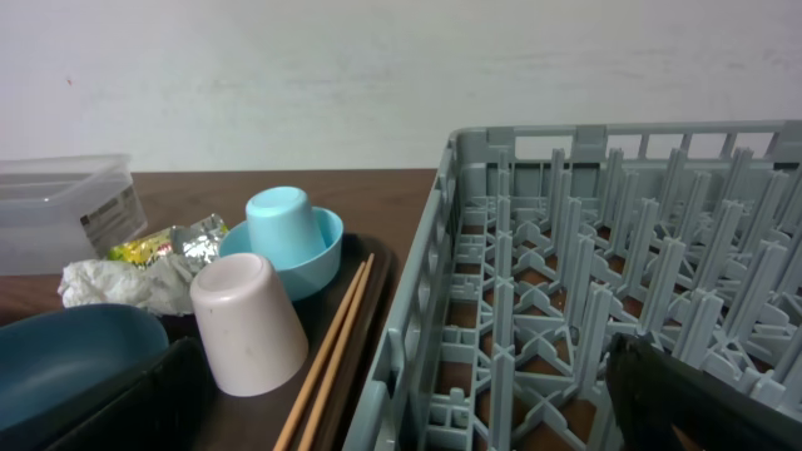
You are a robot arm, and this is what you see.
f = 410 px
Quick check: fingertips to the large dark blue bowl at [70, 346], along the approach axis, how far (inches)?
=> 7 inches.
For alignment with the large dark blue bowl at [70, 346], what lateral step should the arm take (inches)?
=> Left: 11 inches.
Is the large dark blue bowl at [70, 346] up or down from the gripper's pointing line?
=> Down.
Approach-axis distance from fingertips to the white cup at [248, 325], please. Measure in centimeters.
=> 14 centimeters.
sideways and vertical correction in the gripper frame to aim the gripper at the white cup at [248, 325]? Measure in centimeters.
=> Left: 10 centimeters, down: 10 centimeters.
